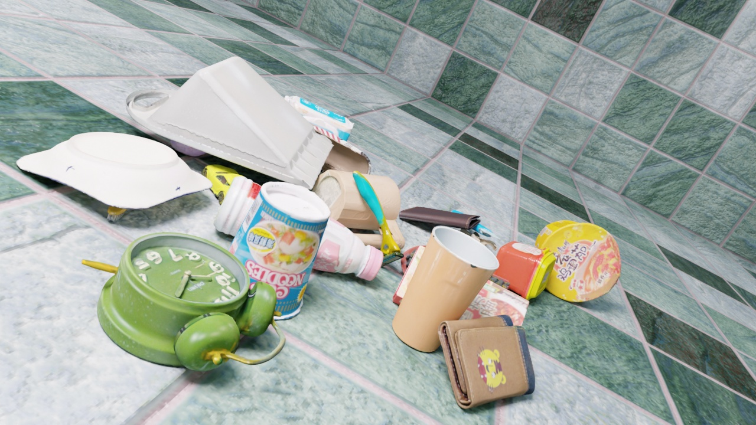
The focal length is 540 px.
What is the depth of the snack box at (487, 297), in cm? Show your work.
Opposite edges: (406, 268), (522, 324)
Actual size ≈ 15.6 cm
Size in pixels = sqrt((522 - 406)^2 + (324 - 268)^2) = 129 px
Depth = focal length * actual size / size in pixels = 540 * 15.6 / 129 = 65.3 cm
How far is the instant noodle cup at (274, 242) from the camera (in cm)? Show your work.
Opposite edges: (317, 195), (278, 319)
Actual size ≈ 12.9 cm
Size in pixels = sqrt((317 - 278)^2 + (319 - 195)^2) = 130 px
Depth = focal length * actual size / size in pixels = 540 * 12.9 / 130 = 53.6 cm
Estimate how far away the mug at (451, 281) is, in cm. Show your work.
Opposite edges: (469, 235), (418, 350)
Actual size ≈ 13.7 cm
Size in pixels = sqrt((469 - 418)^2 + (350 - 235)^2) = 126 px
Depth = focal length * actual size / size in pixels = 540 * 13.7 / 126 = 58.7 cm
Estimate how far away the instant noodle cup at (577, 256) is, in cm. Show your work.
Opposite edges: (534, 245), (617, 245)
Actual size ≈ 14.7 cm
Size in pixels = 617 - 534 = 83 px
Depth = focal length * actual size / size in pixels = 540 * 14.7 / 83 = 95.6 cm
